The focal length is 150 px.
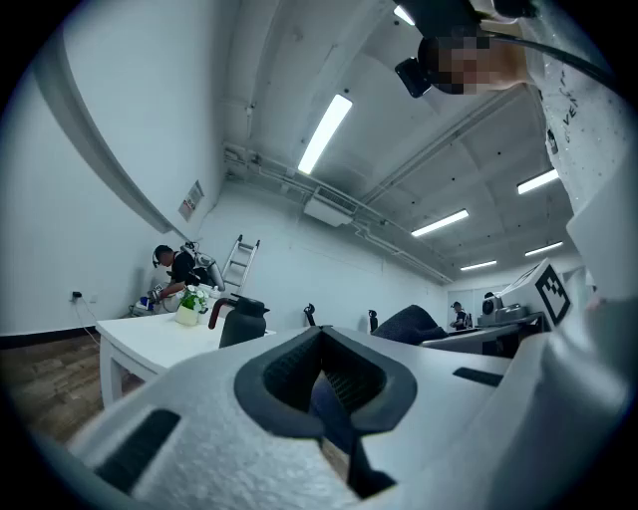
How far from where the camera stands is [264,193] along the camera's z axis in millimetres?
3202

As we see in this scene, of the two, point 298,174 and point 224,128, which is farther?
point 298,174

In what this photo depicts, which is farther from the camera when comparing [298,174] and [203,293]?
[298,174]

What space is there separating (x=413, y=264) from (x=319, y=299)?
342.0 cm

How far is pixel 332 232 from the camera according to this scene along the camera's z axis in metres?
3.698

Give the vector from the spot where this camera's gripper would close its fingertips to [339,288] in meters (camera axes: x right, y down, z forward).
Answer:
(0.454, 0.721, 3.296)

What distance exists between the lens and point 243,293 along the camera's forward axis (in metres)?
2.556

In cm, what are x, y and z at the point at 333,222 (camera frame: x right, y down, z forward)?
(32.6, -75.3, 344.3)

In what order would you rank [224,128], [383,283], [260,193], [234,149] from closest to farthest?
[224,128], [234,149], [260,193], [383,283]

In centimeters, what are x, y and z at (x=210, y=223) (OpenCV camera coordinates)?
(-215.4, -62.4, 258.5)

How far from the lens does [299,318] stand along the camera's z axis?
287.7 cm

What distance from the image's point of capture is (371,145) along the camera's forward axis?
211.7 centimetres

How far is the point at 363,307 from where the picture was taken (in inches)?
139.98

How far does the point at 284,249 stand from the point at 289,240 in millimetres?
234

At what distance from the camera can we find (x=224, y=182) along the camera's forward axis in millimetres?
2866

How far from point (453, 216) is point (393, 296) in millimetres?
2653

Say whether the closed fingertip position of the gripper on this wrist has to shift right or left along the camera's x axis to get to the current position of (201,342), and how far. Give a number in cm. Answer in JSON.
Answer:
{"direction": "left", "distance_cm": 46.7}

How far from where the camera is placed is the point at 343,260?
3.632m

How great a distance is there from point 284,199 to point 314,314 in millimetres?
2667

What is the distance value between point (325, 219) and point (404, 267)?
3.121 meters

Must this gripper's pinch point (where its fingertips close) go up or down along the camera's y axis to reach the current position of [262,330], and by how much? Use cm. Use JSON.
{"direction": "down", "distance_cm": 19.1}

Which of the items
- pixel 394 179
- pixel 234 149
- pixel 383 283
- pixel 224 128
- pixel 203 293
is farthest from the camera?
pixel 383 283

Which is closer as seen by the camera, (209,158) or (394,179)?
(209,158)

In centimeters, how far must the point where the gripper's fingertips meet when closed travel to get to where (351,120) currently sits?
271.0

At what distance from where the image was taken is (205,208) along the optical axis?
2.455m

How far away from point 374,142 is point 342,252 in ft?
7.979

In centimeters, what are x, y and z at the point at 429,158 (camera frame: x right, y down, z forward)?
(182.8, -160.6, 192.9)
